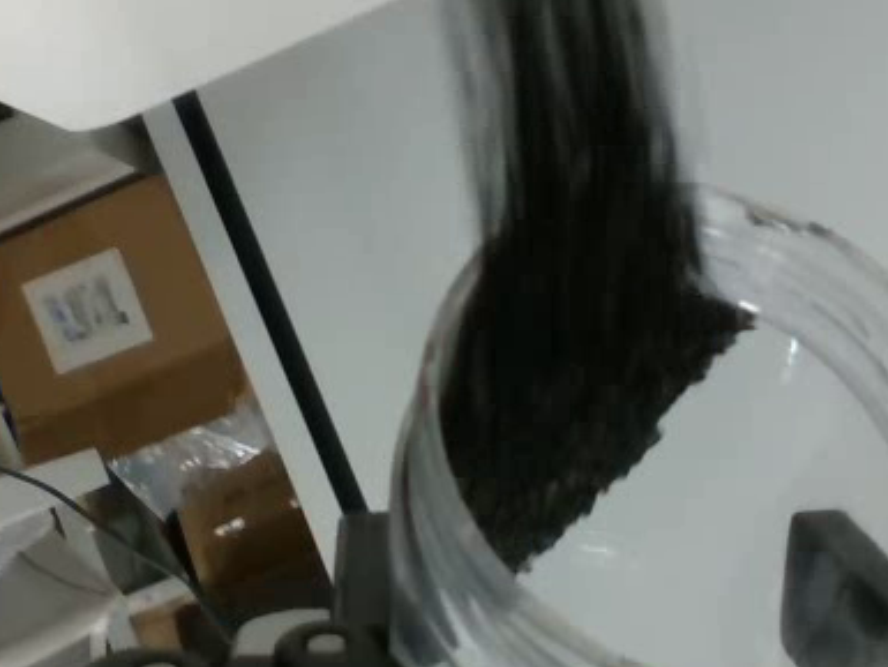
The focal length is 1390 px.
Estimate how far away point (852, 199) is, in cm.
100.8
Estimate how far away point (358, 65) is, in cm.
109.2
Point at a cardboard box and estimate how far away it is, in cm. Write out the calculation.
Location: (91, 310)
Opposite edges: (53, 221), (146, 445)
Size in the image = √((146 - 53)² + (445 - 221)²) = 243 px
Physical size ≈ 22.9 cm
Distance = focal length × physical size / size in the image = 1390 × 22.9 / 243 = 131.0 cm
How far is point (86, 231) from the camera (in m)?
1.32
